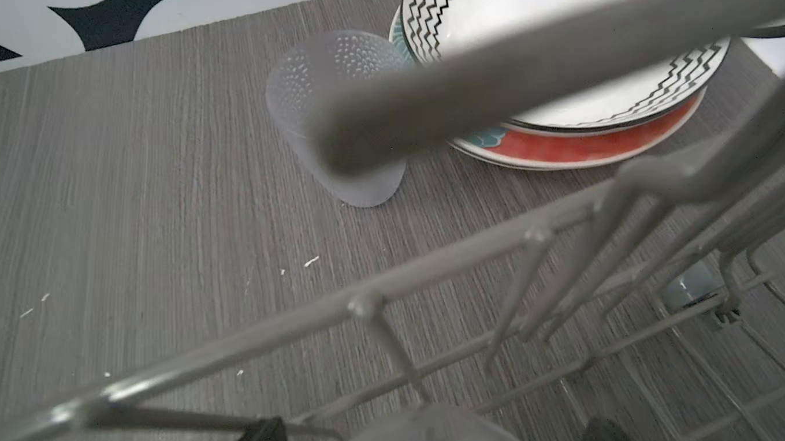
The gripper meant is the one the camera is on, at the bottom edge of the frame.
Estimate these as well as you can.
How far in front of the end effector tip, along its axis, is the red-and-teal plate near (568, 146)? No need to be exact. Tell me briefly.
Estimated 5 inches.
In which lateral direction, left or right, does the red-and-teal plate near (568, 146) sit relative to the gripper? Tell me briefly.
Going by the photo, right.
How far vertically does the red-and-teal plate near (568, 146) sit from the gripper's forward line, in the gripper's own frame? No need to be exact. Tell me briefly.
Just 1 inch up.
